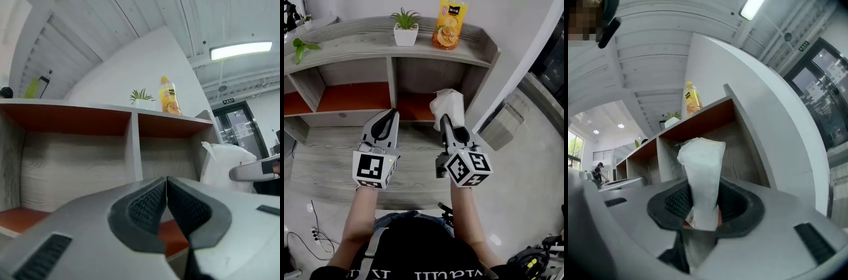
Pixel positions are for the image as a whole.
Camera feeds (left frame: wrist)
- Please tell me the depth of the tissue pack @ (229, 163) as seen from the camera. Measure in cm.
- around 13.2 centimeters
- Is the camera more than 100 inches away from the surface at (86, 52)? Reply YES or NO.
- NO
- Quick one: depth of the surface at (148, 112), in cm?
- around 19.8 centimeters
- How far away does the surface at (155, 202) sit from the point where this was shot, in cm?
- around 8.9 centimeters
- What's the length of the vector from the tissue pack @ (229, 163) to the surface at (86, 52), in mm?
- around 2114 millimeters
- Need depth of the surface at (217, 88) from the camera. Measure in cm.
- around 159.4 centimeters
